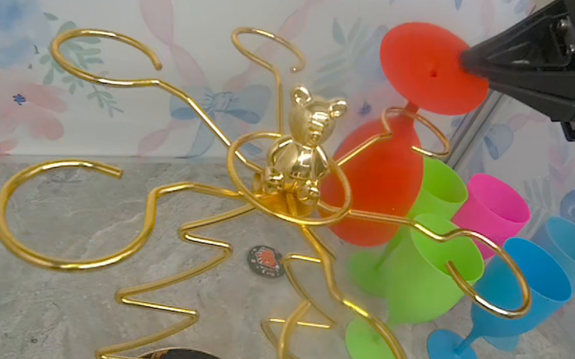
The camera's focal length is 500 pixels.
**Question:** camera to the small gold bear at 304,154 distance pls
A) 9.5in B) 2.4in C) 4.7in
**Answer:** A)

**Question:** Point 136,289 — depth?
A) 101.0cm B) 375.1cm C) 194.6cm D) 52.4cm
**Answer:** D)

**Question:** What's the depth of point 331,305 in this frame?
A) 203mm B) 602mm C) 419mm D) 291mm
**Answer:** B)

